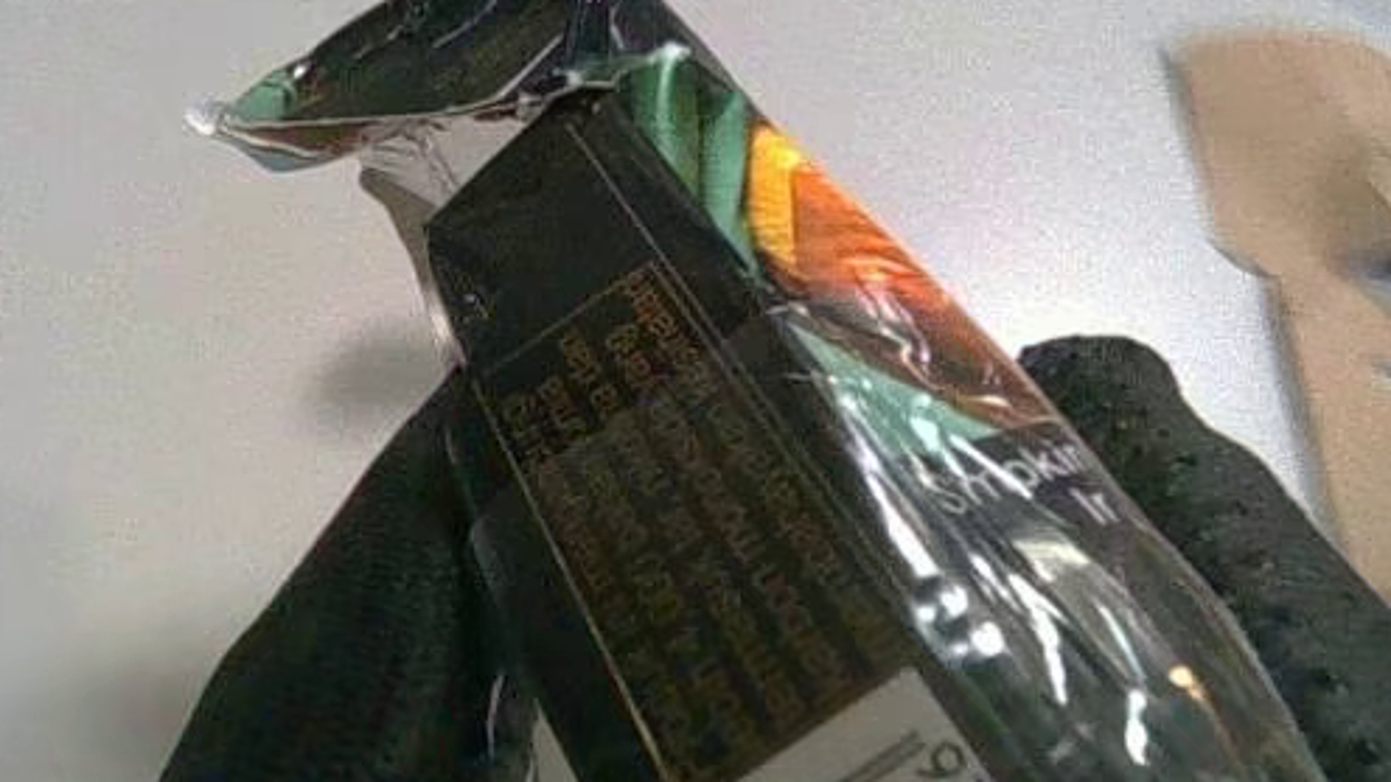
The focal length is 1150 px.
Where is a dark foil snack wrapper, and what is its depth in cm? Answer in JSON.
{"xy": [904, 716], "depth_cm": 5.6}
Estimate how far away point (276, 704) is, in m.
0.063
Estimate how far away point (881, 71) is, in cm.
26.6
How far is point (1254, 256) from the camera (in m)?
0.228
